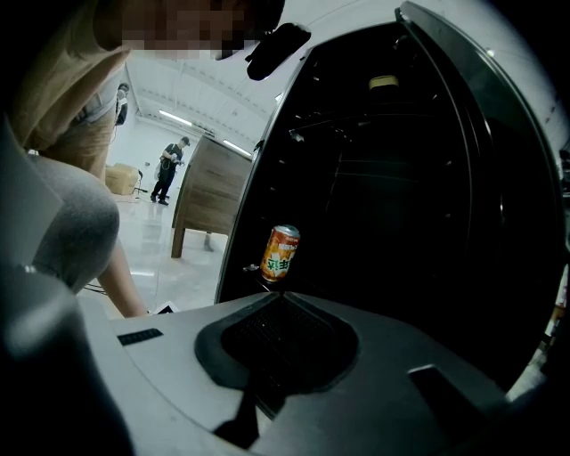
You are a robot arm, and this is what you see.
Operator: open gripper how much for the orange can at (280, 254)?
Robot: 58 mm
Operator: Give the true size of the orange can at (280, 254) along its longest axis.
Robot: 126 mm
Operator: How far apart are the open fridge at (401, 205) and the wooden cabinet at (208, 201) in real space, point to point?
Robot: 936 mm
